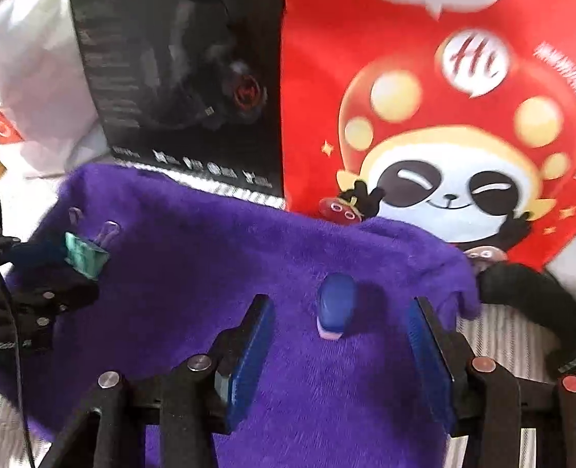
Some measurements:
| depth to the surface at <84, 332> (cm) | 19.5 |
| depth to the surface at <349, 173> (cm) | 19.4 |
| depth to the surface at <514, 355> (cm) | 17.6 |
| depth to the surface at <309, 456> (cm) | 15.0 |
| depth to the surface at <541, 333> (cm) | 18.3 |
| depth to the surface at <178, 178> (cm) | 28.5 |
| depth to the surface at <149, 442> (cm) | 15.3 |
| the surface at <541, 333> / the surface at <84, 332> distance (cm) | 35.4 |
